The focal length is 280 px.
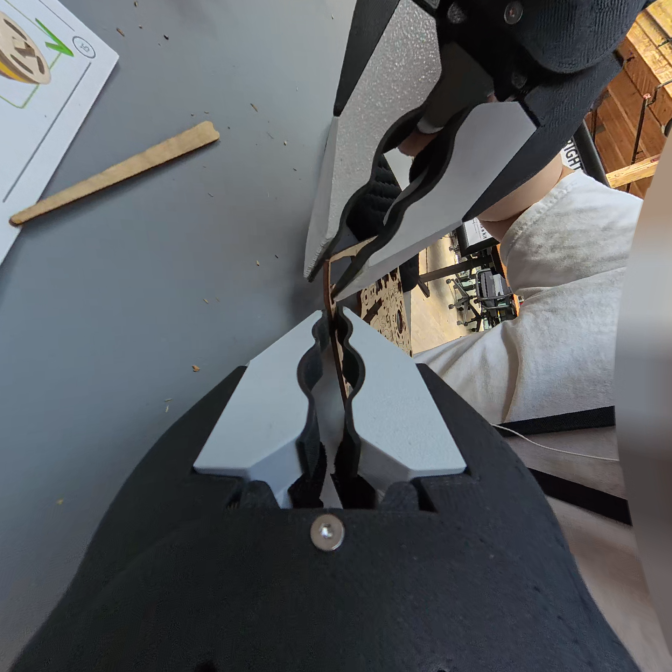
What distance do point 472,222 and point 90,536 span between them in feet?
3.01

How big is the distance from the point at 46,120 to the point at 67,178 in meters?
0.02

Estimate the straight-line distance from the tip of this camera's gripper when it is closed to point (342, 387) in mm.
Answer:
50

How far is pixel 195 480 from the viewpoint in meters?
0.06

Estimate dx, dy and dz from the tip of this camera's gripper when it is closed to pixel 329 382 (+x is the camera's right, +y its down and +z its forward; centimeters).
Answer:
(-0.4, 4.6, 4.3)

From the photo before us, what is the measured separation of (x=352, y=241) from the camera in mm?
258

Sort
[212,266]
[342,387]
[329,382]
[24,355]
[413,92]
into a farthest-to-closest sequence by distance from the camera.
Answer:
[329,382], [342,387], [212,266], [413,92], [24,355]

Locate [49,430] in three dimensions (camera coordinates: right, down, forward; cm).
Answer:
(-8.3, 2.7, 8.2)

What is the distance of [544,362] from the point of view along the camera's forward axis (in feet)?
0.85

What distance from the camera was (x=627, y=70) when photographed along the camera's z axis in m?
4.79

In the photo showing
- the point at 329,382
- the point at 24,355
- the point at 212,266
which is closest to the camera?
the point at 24,355

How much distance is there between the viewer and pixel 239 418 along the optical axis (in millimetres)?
77

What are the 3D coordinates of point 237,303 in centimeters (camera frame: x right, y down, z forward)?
(-5.0, -1.6, 14.3)

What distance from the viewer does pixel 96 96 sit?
0.10 meters

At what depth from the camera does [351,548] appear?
48mm

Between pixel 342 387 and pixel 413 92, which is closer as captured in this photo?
pixel 413 92

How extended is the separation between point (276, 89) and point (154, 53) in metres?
0.10

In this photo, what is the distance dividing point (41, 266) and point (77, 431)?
0.169 feet

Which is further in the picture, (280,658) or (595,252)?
(595,252)

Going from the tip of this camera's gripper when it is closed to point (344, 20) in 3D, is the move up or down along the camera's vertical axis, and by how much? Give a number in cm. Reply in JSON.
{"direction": "up", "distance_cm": 36.1}

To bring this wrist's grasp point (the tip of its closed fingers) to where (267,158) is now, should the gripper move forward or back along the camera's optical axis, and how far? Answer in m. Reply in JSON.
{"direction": "forward", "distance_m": 0.027}

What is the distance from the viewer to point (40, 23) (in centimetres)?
9.5

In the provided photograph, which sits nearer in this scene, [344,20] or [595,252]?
[595,252]

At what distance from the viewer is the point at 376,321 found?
23.5 centimetres

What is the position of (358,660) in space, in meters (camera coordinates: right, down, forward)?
(0.003, 0.043, 0.038)

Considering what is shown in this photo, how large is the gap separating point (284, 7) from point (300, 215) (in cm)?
18.4

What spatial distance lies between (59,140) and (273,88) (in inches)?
6.19
